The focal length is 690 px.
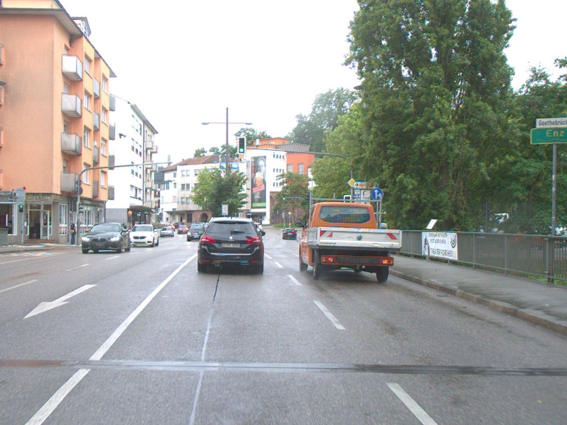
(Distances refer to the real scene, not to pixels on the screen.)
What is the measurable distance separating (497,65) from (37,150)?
31.8 meters

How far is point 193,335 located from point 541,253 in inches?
408

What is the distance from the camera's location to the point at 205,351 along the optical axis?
7.63 meters

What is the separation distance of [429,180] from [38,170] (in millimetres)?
28122

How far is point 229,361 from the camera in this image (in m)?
7.20

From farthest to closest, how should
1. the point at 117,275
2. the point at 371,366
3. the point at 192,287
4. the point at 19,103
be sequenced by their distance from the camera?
the point at 19,103, the point at 117,275, the point at 192,287, the point at 371,366

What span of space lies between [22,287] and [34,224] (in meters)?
47.0

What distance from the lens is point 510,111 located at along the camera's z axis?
39.5m

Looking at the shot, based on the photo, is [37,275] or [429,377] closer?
[429,377]

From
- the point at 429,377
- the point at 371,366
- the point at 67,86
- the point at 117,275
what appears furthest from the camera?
the point at 67,86

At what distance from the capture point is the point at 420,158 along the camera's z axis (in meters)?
38.4

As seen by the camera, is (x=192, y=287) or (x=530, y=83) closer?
(x=192, y=287)

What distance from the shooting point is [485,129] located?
138 ft

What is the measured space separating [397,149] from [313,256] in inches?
832

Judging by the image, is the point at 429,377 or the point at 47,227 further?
the point at 47,227

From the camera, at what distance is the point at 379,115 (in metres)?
38.7

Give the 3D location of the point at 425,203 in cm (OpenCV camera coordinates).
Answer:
(780, -44, 3873)

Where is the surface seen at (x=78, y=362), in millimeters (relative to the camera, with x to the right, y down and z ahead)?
(-2080, 1452, 6946)

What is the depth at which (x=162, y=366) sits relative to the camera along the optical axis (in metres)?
6.85

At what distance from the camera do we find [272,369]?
678 centimetres

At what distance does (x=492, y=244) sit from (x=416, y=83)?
63.2 ft

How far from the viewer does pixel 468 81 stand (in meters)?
37.4

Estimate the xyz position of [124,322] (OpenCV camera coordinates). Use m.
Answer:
(-2.18, 1.43, 9.37)
